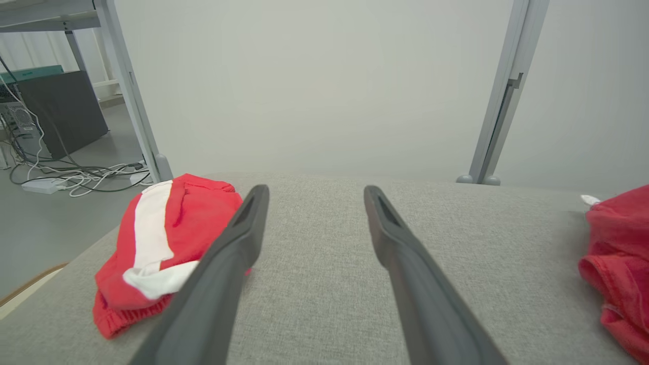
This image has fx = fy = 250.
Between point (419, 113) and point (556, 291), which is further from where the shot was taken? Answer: point (419, 113)
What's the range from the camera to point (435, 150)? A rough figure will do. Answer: 64 cm
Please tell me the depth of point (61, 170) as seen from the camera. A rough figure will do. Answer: 122 cm
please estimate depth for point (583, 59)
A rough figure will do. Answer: 49 cm
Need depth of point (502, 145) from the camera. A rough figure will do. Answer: 61 cm
